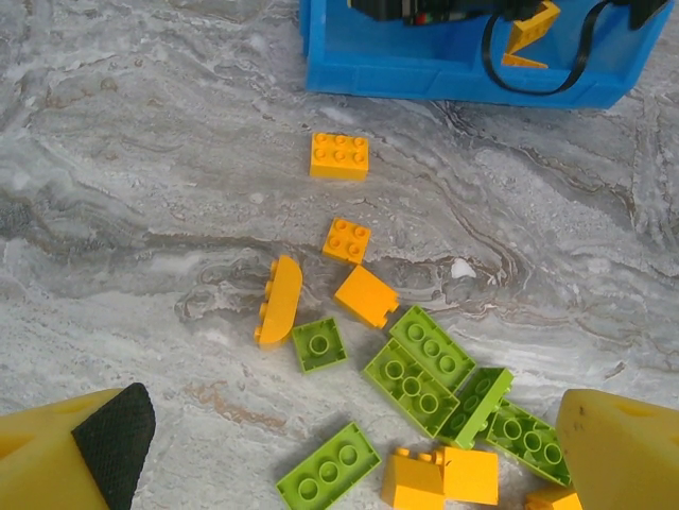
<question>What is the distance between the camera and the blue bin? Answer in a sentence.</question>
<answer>It's 34.2 centimeters away.</answer>
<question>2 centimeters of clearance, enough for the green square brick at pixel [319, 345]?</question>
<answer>Nope</answer>
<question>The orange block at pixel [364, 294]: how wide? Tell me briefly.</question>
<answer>Somewhere near 3.8 centimeters.</answer>
